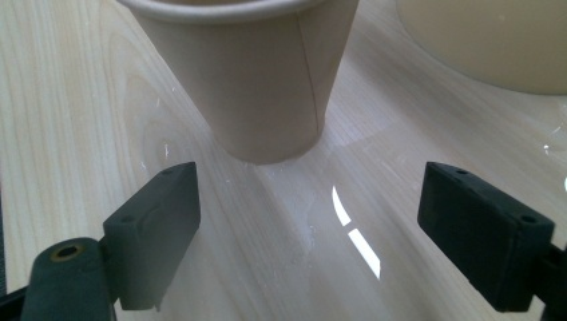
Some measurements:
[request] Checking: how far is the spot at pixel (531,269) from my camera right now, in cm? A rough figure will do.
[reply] approx. 6cm
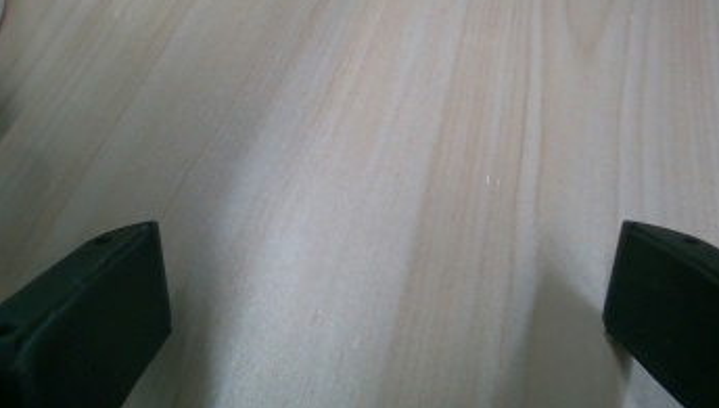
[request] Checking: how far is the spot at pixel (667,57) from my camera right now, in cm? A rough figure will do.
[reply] approx. 14cm
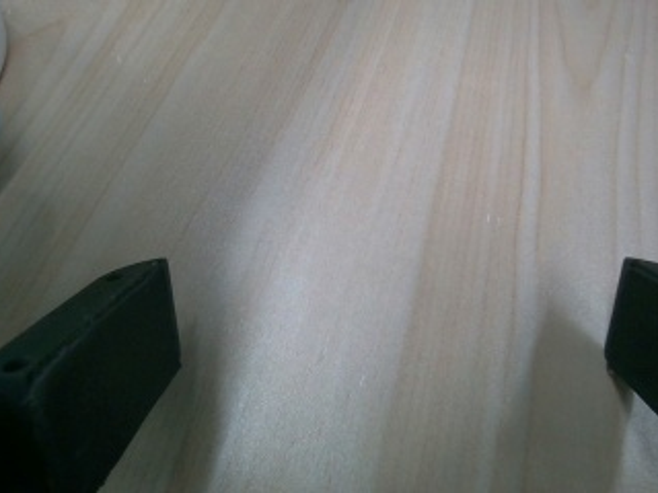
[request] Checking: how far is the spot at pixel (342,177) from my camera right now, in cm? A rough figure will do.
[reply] approx. 12cm
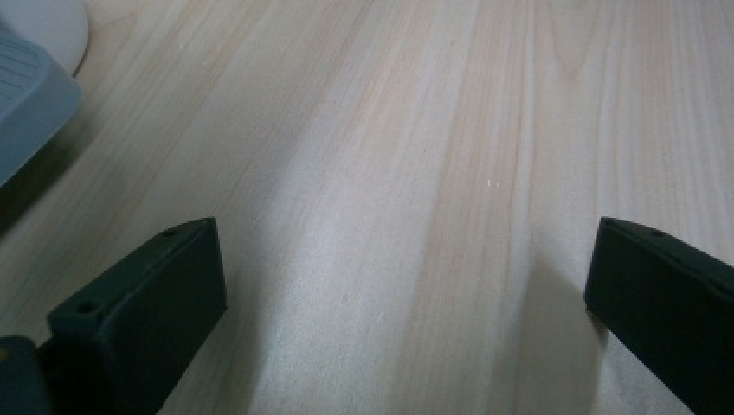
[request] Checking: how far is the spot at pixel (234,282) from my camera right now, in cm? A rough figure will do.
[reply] approx. 10cm
